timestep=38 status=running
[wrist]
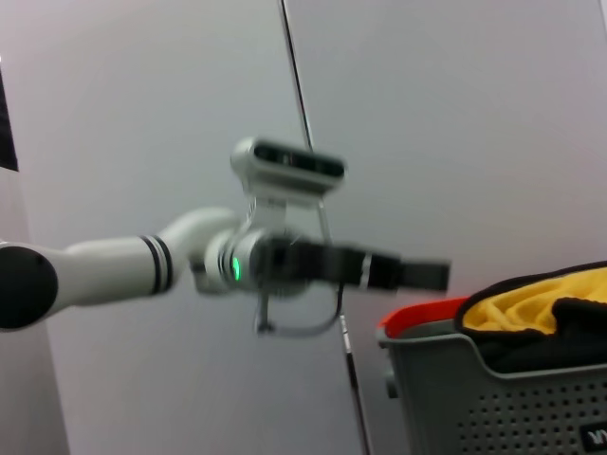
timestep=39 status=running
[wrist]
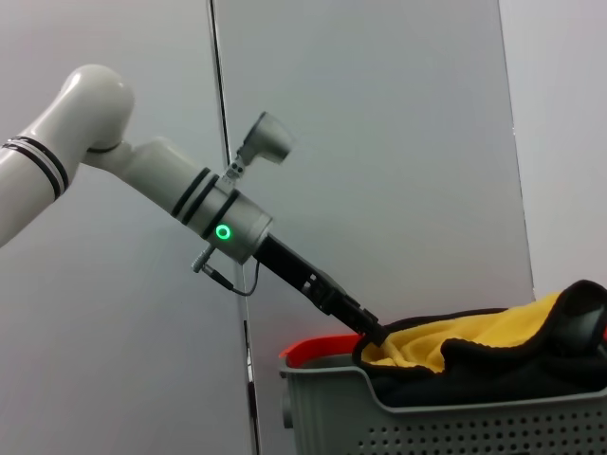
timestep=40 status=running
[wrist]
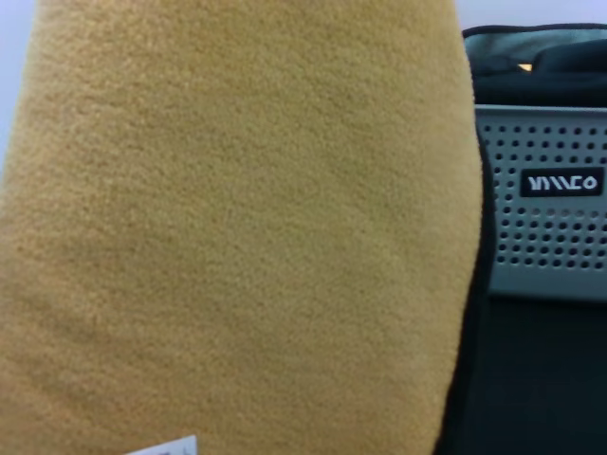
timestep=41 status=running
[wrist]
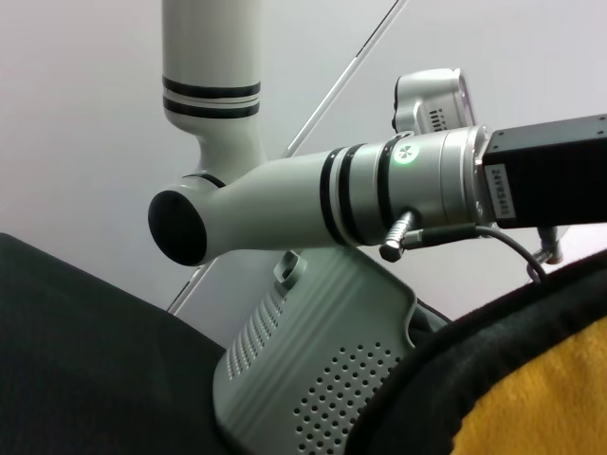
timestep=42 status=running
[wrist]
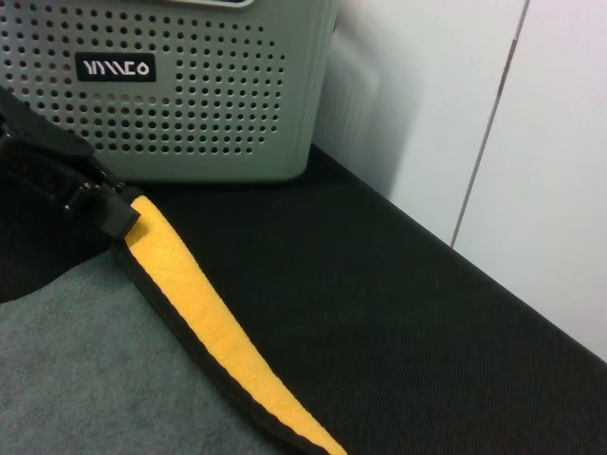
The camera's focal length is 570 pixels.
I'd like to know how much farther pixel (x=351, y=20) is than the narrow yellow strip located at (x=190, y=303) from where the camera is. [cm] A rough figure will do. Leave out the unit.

27

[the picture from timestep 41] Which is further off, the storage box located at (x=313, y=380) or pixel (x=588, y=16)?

pixel (x=588, y=16)

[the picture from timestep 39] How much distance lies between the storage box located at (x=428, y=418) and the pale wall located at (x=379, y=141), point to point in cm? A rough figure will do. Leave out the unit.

39

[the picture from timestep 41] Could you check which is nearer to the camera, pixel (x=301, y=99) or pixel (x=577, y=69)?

pixel (x=301, y=99)

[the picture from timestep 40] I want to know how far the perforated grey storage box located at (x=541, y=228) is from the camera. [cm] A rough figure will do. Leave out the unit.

44

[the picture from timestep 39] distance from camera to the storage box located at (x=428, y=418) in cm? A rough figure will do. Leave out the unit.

47

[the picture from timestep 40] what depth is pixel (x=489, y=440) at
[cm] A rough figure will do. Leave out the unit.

31

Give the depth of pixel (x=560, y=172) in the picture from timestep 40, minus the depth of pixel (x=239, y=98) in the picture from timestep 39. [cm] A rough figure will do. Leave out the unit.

-32

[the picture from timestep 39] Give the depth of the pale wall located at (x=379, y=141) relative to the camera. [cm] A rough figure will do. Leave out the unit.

75

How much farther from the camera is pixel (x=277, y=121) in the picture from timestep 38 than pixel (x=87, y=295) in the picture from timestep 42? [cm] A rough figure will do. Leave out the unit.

37

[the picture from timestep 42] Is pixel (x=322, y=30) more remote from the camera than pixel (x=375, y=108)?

Nope

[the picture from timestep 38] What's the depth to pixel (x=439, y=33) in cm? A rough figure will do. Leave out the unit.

72

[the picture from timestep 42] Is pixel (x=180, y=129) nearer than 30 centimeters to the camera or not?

Nope

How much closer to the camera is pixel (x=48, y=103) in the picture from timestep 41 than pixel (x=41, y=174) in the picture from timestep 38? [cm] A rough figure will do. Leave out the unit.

18

